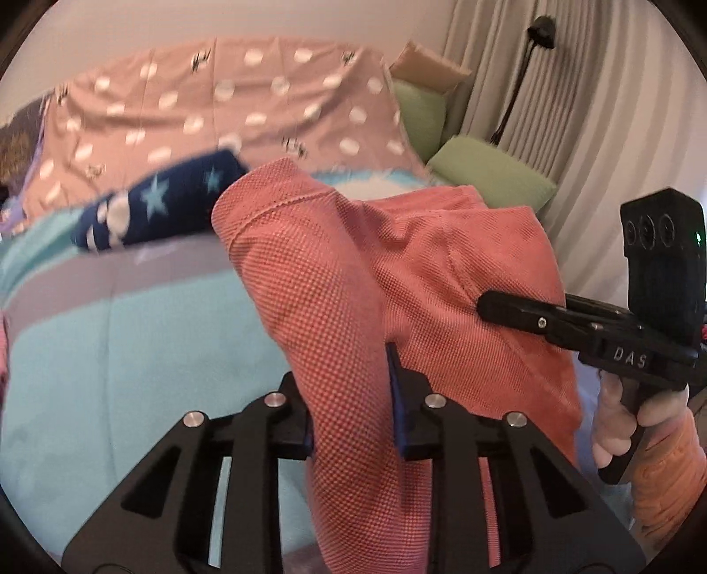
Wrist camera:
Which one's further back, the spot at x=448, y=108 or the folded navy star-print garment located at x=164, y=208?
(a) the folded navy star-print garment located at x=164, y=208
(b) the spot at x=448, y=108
b
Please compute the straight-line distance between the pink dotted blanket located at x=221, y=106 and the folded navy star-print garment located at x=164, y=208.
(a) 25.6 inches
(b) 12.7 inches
a
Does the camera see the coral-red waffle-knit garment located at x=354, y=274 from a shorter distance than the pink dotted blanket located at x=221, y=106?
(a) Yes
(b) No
a
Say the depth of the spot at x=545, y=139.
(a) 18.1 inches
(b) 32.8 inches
b
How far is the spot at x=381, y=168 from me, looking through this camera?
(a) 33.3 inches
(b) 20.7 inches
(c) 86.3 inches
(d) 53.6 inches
a
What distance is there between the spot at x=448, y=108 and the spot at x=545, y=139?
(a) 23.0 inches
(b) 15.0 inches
a
